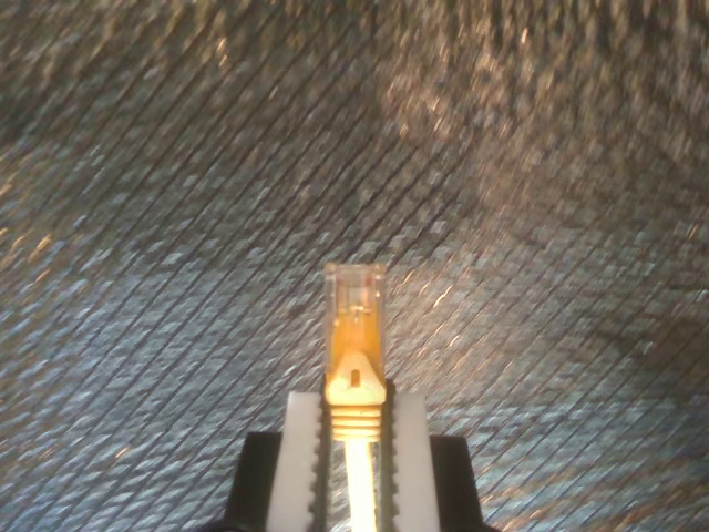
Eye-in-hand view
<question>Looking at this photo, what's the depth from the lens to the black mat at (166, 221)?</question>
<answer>29.8 cm.</answer>
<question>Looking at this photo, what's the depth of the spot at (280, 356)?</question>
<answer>31.2 cm.</answer>
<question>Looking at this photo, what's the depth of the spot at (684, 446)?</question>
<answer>31.9 cm.</answer>
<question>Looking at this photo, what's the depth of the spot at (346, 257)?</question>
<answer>30.2 cm.</answer>
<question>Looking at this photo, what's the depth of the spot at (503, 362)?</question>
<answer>31.2 cm.</answer>
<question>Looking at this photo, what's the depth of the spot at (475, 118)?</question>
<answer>28.6 cm.</answer>
